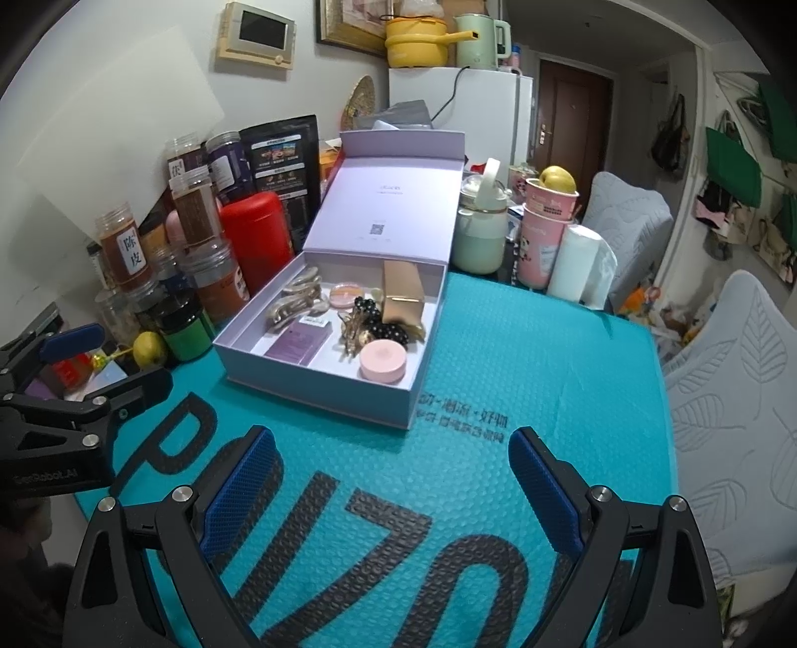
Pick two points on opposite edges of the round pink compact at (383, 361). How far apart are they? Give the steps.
Physical span ≈ 4.7 cm
Edge pixels: (360, 361), (406, 361)
Apparent span = 406 - 360 = 46 px
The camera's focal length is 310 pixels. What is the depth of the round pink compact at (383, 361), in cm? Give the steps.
Distance = focal length * physical span / apparent span = 310 * 4.7 / 46 = 31.7 cm
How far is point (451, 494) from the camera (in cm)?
23.4
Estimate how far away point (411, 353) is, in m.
0.36
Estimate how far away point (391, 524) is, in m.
0.21
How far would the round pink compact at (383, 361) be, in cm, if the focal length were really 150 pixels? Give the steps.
Distance = focal length * physical span / apparent span = 150 * 4.7 / 46 = 15.3 cm
